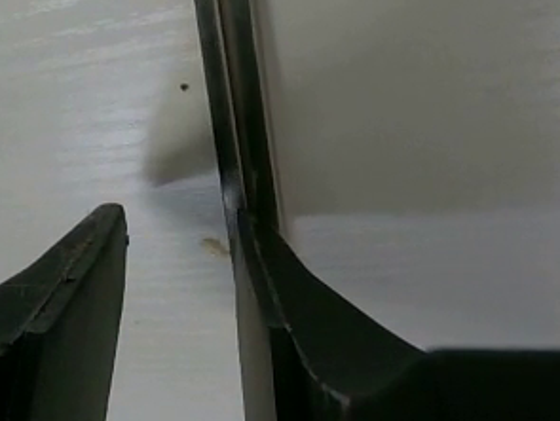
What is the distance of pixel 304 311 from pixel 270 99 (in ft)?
0.189

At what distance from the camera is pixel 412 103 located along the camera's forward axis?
135mm

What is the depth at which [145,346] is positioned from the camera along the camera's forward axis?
0.185m

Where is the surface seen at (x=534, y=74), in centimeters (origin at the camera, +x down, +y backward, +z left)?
(-2.3, -12.8, -4.3)

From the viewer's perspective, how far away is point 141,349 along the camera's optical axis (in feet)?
0.611

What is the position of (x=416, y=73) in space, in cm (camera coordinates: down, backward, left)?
(-2.4, -13.1, -2.4)

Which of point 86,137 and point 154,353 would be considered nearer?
point 86,137

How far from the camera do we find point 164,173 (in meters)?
0.154

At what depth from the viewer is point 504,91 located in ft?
0.429

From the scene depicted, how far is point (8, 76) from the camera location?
14.6 cm

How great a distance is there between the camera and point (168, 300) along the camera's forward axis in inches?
6.88

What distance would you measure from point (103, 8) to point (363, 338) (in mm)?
82

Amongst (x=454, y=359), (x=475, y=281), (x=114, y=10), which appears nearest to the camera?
(x=454, y=359)

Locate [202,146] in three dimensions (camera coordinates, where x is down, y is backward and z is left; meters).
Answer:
(-0.013, -0.148, 0.016)

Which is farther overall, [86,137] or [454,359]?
[86,137]

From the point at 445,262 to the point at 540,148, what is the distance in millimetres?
31

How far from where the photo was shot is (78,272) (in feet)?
0.338

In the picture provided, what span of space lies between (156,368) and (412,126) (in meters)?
0.093

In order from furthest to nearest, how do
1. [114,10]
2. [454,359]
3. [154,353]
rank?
[154,353] → [114,10] → [454,359]

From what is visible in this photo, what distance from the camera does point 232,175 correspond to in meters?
0.149

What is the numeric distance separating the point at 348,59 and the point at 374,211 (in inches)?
1.29

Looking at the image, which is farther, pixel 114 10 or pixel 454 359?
pixel 114 10

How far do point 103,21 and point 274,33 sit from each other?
0.033m
